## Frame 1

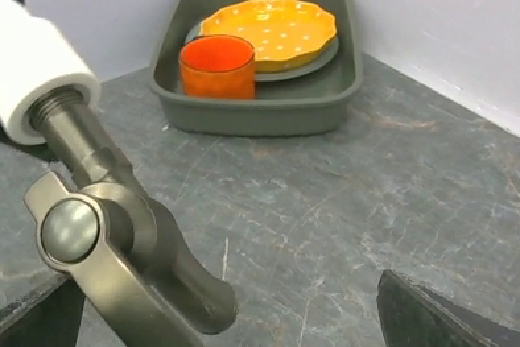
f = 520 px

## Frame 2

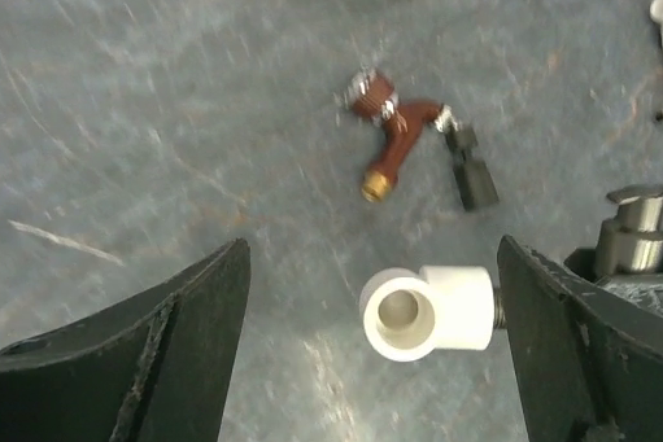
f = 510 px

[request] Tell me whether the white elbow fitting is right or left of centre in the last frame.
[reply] right
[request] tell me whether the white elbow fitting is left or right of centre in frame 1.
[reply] left
